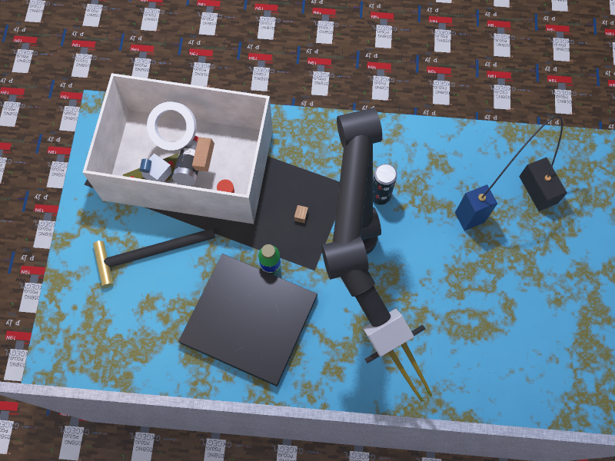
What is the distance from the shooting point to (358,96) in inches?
101.96

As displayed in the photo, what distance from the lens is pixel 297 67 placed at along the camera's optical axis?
2.629 m

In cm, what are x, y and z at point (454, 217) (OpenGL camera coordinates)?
(36.1, 3.3, -177.2)

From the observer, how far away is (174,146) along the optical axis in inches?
66.77

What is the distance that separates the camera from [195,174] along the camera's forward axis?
1.701m

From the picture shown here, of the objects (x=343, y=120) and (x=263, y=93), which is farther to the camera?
(x=263, y=93)

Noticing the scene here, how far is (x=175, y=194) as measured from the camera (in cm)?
166.1

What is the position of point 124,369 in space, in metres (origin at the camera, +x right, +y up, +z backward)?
(-0.418, -0.316, -1.647)

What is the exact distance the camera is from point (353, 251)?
1.320 m

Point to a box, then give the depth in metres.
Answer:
(203,154), 1.678 metres

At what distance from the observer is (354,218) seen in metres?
1.343

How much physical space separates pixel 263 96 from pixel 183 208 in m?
0.330

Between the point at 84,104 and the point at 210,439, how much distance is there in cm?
105.3

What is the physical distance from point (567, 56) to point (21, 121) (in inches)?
78.10

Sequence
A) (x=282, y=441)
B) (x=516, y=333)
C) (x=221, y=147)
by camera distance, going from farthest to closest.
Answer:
(x=282, y=441) → (x=221, y=147) → (x=516, y=333)

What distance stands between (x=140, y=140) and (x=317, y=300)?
24.11 inches

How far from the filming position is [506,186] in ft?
5.903

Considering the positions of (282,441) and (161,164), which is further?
(282,441)
